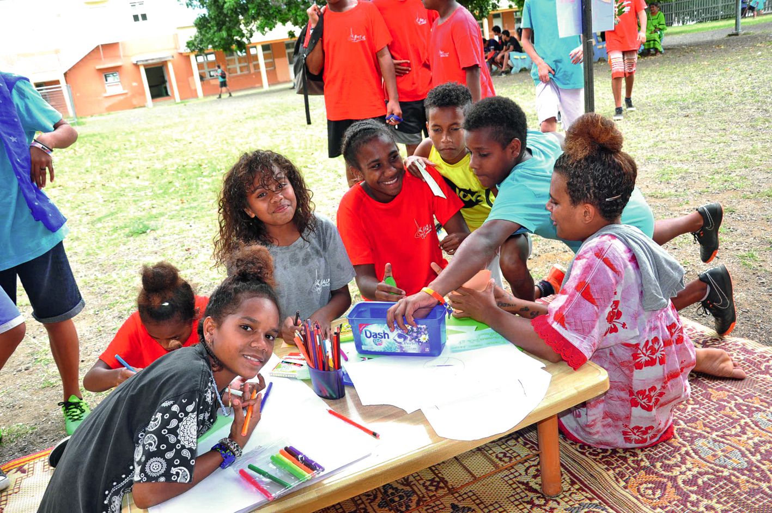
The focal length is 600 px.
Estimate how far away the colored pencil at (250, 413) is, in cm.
147.5
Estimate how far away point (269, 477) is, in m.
1.33
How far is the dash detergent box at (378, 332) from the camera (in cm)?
180.5
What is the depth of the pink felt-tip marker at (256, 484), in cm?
132.5
